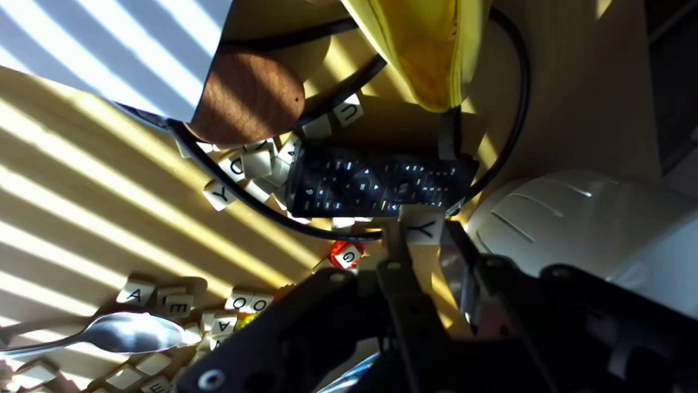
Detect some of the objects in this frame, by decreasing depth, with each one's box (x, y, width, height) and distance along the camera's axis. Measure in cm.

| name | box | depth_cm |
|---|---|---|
| metal spoon | [0, 312, 184, 47] | 28.2 |
| black remote control | [285, 142, 194, 76] | 27.5 |
| black cable | [291, 55, 96, 74] | 27.0 |
| black cable | [220, 17, 138, 34] | 23.6 |
| brown wooden disc | [189, 51, 116, 94] | 22.4 |
| white paper sheet | [0, 0, 233, 121] | 18.9 |

